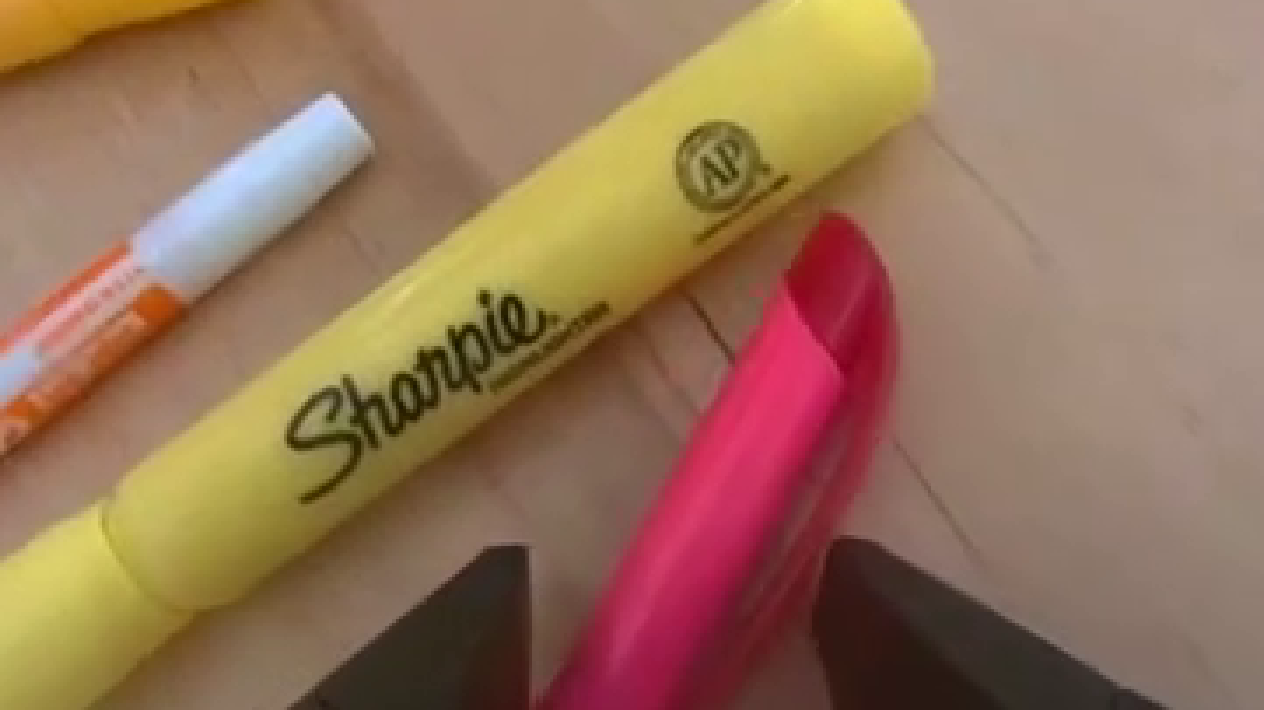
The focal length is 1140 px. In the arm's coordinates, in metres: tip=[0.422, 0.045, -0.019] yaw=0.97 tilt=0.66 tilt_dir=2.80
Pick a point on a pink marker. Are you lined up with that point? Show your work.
Pink marker: at (719, 515)
Spot straight below the gripper: (694, 595)
Error right in the picture ≈ 0.003 m
Error up in the picture ≈ 0.006 m
Picture right, in the arm's axes = (cos(yaw), sin(yaw)) = (cos(0.97), sin(0.97)) = (0.565, 0.825)
Picture up, in the arm's axes = (-sin(yaw), cos(yaw)) = (-0.825, 0.565)
Move = error right × picture right + error up × picture up = 0.003 × (0.565, 0.825) + 0.006 × (-0.825, 0.565) = (-0.003, 0.006) m
New position = tip + move = (0.422, 0.045) + (-0.003, 0.006) = (0.419, 0.051) m
Distance to move = √((-0.003)² + 0.006²) = 0.007 m
Lined up (within 0.02 m)? 0.007 < 0.02, so yes
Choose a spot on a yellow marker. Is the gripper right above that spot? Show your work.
Yellow marker: at (460, 344)
Spot straight below the gripper: (694, 595)
Error right in the picture ≈ -0.021 m
Error up in the picture ≈ 0.023 m
Picture right, in the arm's axes = (cos(yaw), sin(yaw)) = (cos(0.97), sin(0.97)) = (0.565, 0.825)
Picture up, in the arm's axes = (-sin(yaw), cos(yaw)) = (-0.825, 0.565)
Move = error right × picture right + error up × picture up = -0.021 × (0.565, 0.825) + 0.023 × (-0.825, 0.565) = (-0.031, -0.004) m
New position = tip + move = (0.422, 0.045) + (-0.031, -0.004) = (0.391, 0.041) m
Distance to move = √((-0.031)² + (-0.004)²) = 0.031 m
Lined up (within 0.02 m)? 0.031 ≥ 0.02, so no
